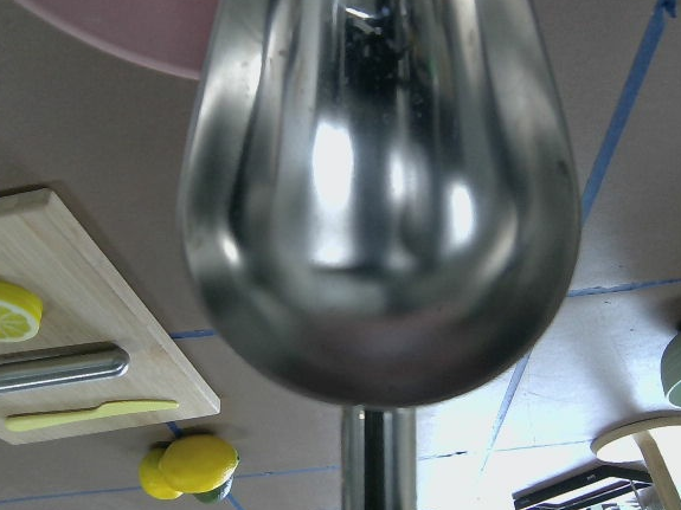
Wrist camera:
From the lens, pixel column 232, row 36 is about 11.0 cm away.
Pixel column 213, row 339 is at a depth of 49.6 cm.
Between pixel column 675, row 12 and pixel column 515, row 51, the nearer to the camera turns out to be pixel column 515, row 51.
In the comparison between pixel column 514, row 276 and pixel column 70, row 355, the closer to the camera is pixel column 514, row 276.
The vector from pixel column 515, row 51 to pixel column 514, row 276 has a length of 4.2 cm.
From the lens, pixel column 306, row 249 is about 10.1 cm away.
